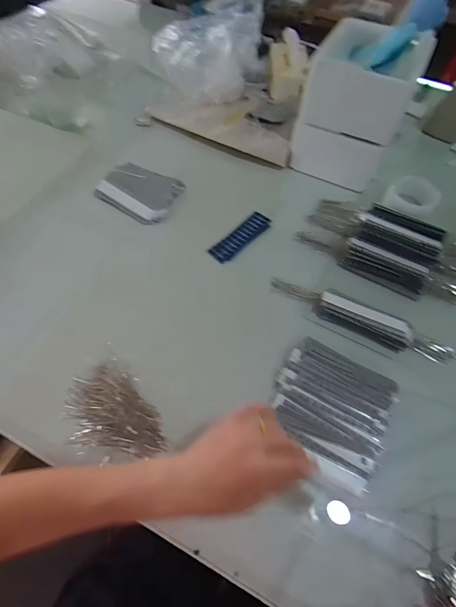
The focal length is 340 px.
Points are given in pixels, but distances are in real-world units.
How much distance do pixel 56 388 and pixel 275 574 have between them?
365 millimetres

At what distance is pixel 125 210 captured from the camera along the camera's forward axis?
61.3cm

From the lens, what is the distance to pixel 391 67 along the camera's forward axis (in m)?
0.551

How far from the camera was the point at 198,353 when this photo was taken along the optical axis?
58.7 cm

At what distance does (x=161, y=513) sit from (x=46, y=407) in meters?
0.253

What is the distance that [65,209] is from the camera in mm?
584

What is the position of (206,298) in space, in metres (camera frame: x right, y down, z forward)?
(-0.038, -0.009, 0.601)

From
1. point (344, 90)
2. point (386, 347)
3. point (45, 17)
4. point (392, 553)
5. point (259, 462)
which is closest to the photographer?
point (259, 462)

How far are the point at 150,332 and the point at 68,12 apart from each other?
1389 mm

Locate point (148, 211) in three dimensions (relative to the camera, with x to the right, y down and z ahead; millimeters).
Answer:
(-146, -169, 616)

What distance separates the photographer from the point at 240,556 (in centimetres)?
37.6

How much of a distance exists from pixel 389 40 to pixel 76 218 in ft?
2.021

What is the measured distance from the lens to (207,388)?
0.568 m

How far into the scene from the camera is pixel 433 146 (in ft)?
2.476

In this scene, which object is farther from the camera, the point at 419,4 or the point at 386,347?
the point at 419,4

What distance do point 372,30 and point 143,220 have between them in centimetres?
52.6

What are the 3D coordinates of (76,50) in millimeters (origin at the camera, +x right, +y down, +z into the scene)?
(-367, -611, 813)

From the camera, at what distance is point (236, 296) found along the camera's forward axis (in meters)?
0.582

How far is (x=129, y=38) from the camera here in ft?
4.511

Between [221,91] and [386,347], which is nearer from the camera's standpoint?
[386,347]

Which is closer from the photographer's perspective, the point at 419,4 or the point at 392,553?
the point at 392,553

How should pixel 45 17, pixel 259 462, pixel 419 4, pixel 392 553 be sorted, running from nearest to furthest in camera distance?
pixel 259 462 < pixel 392 553 < pixel 419 4 < pixel 45 17

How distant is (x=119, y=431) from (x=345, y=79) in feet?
2.056
